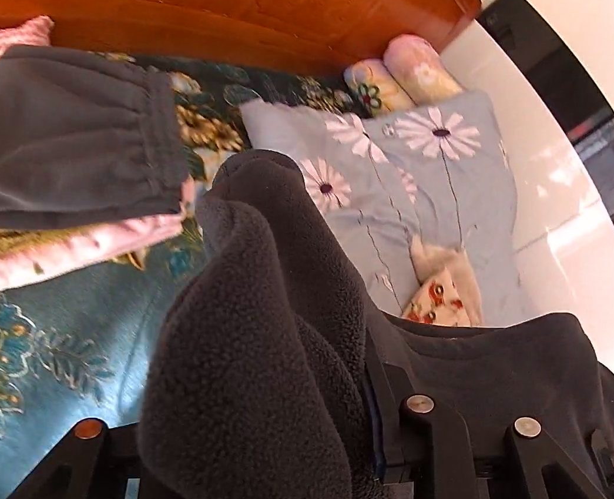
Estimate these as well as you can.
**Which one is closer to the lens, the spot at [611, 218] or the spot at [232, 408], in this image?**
the spot at [232, 408]

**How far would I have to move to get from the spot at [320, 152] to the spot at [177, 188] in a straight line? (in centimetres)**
40.3 centimeters

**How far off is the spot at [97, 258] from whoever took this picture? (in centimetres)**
36.1 centimeters

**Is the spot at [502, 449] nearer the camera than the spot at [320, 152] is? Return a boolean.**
true

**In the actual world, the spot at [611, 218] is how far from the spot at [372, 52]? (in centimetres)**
133.8 centimeters

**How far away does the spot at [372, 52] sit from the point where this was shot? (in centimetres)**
103.9 centimeters

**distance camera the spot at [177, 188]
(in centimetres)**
33.9 centimeters

